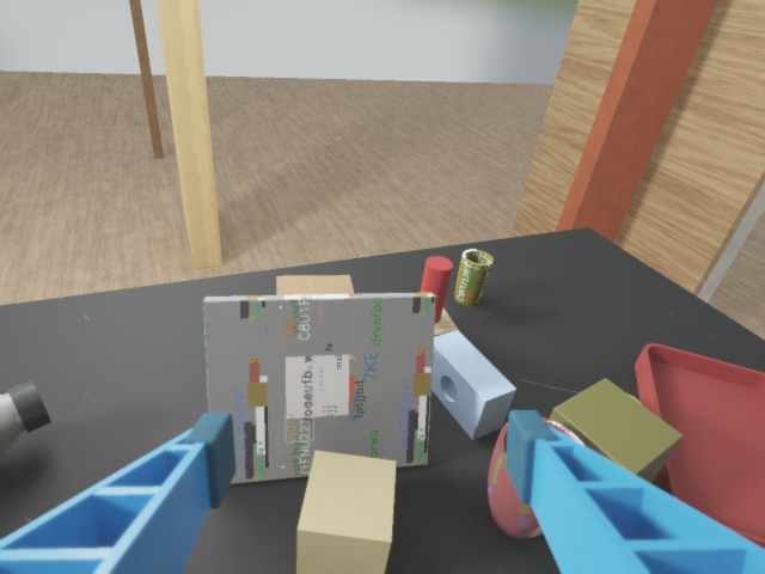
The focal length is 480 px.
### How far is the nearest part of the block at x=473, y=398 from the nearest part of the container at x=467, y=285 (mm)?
Around 98 millimetres

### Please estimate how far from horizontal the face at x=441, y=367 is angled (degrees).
Around 90°

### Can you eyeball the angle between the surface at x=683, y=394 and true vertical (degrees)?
Around 90°

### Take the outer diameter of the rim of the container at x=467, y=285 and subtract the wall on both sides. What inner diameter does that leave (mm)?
Around 25 millimetres

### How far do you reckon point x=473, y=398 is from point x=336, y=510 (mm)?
Around 137 millimetres

